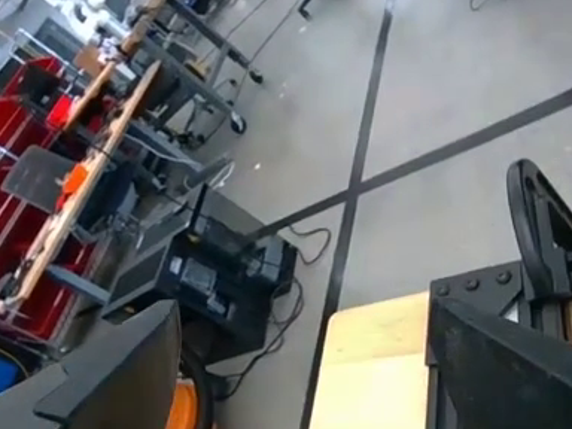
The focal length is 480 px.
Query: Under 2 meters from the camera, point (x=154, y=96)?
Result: No
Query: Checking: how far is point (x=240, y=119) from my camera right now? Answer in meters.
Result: Approximately 3.416 meters.
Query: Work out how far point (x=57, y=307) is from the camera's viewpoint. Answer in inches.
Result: Around 128.1 inches.
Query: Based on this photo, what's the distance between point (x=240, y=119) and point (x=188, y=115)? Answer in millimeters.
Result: I get 792 millimeters.
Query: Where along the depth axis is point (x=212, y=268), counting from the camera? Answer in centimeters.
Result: Around 188.2 centimeters.
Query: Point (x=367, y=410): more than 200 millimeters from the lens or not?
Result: Yes
